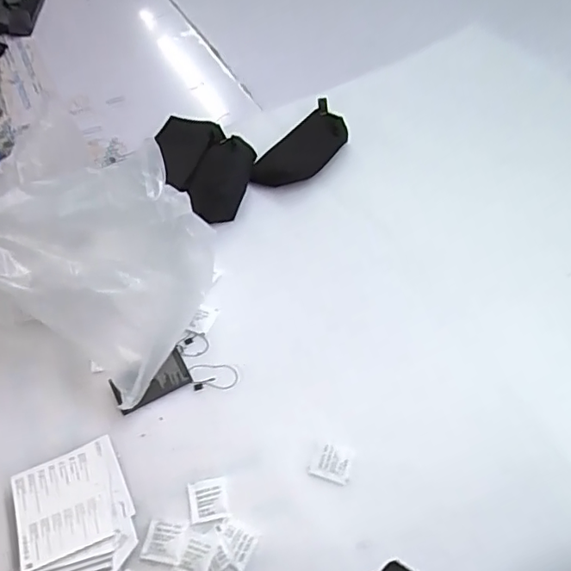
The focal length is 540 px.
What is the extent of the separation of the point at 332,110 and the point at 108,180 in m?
0.54

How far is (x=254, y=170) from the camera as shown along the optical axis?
2.810 ft

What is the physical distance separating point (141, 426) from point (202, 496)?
11.1 cm

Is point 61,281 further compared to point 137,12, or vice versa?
point 137,12

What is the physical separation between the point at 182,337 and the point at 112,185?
0.686ft

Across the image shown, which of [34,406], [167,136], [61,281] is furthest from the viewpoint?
[167,136]

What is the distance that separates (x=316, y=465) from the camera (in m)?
0.57

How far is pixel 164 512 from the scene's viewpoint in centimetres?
54.6

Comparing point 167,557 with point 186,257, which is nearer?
point 167,557

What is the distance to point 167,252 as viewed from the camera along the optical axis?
0.60 metres

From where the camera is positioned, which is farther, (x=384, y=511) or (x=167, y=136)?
(x=167, y=136)

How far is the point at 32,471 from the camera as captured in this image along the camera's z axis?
1.824 ft

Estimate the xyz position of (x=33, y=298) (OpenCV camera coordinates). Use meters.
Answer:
(-0.272, 0.014, 0.574)

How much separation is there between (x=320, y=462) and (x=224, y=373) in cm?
15.9

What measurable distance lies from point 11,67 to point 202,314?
830 millimetres

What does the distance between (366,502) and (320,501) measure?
4.7cm

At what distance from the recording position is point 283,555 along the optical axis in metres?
0.53

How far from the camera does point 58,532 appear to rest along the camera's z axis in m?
0.52

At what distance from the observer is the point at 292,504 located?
0.56 m

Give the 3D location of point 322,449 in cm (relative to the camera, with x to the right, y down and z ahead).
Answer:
(4.0, 17.8, 58.2)

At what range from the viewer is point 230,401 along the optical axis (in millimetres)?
628

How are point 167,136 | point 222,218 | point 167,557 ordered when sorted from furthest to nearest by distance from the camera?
point 167,136 > point 222,218 > point 167,557

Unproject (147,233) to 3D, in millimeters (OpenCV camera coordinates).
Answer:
(-150, -56, 584)
